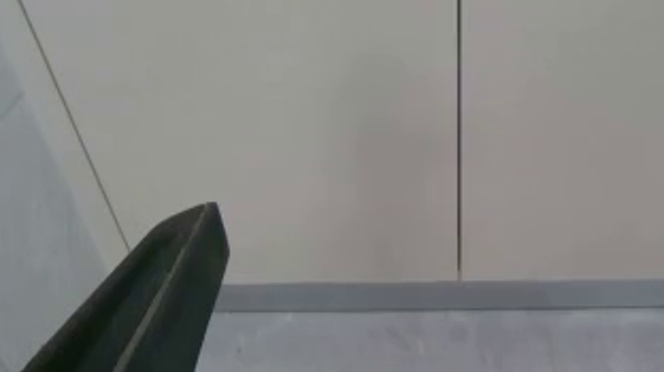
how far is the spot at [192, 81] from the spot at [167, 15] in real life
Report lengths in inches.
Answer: 2.7 in
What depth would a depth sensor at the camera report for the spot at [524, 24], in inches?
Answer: 24.7 in
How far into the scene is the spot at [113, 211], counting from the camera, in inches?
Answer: 32.5 in
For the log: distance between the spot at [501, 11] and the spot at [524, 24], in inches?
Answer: 1.0 in
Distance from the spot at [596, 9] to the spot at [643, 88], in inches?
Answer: 4.0 in
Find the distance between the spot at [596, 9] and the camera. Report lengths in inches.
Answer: 24.0 in
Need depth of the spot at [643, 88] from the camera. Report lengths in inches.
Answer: 25.7 in
